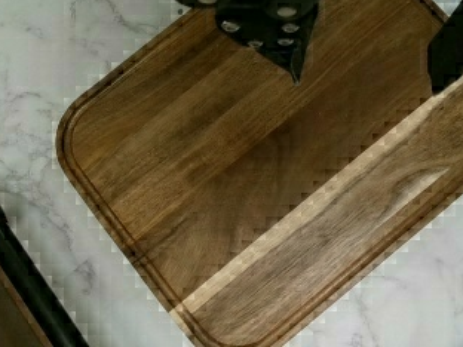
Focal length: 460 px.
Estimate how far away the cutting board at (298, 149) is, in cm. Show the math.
True size ≈ 31.1 cm
Edges: (187, 14), (386, 256)
Size in the image = √((386 − 187)² + (256 − 14)²) = 313 px
Distance from the camera = focal length × true size / size in the image = 460 × 31.1 / 313 = 45.7 cm
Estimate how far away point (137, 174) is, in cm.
44.7
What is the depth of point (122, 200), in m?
0.443
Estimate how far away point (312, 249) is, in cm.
42.9
